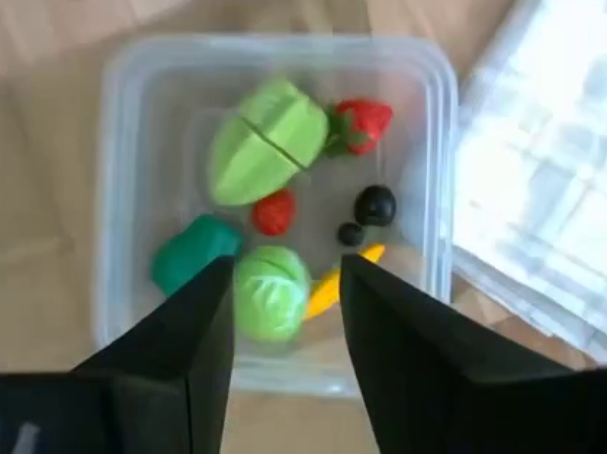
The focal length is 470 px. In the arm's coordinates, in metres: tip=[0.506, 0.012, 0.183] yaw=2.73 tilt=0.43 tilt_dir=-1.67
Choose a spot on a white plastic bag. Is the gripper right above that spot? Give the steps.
White plastic bag: at (588, 193)
Going straight down, the gripper lands at: (306, 238)
Error right in the image ≈ 0.155 m
Error up in the image ≈ 0.026 m
Image right, in the arm's axes = (cos(yaw), sin(yaw)) = (cos(2.73), sin(2.73)) = (-0.916, 0.400)
Image up, in the arm's axes = (-sin(yaw), cos(yaw)) = (-0.400, -0.916)
Move = error right × image right + error up × image up = 0.155 × (-0.916, 0.400) + 0.026 × (-0.400, -0.916) = (-0.152, 0.038) m
New position = tip + move = (0.506, 0.012) + (-0.152, 0.038) = (0.354, 0.050) m
Distance to move = √((-0.152)² + 0.038²) = 0.157 m
Lined up (within 0.02 m)? 0.157 ≥ 0.02, so no
